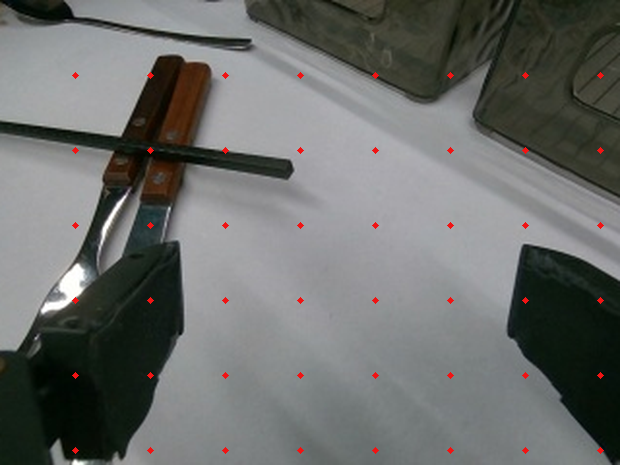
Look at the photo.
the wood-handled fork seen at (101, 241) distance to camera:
16.1 centimetres
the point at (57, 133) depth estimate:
19.7 centimetres
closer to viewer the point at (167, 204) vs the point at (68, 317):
the point at (68, 317)
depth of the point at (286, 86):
23.1 centimetres
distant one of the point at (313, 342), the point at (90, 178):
the point at (90, 178)
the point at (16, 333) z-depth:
14.1 centimetres
